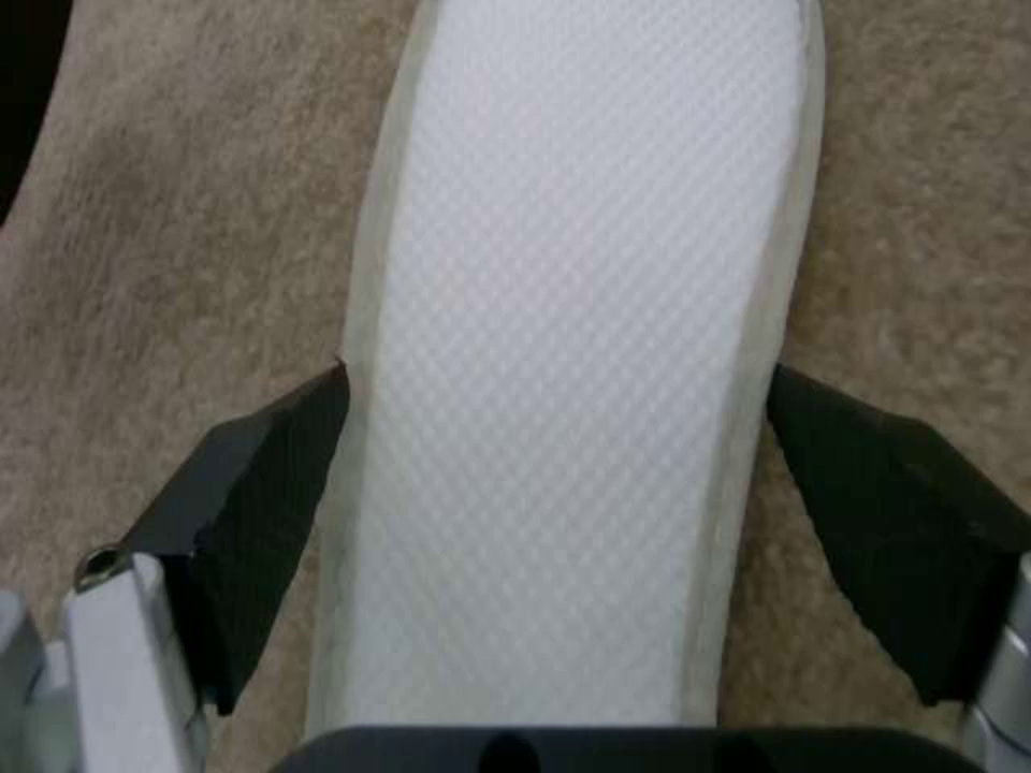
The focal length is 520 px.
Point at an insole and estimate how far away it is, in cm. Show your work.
Position in the image: (581, 234)
Opposite edges: (345, 338), (764, 392)
Size in pixels = √((764 − 345)² + (392 − 338)²) = 422 px
Actual size ≈ 11.7 cm
Depth = focal length × actual size / size in pixels = 520 × 11.7 / 422 = 14.4 cm
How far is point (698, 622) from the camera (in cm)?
11.5
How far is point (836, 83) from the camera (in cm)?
14.0
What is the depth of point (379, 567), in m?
0.137
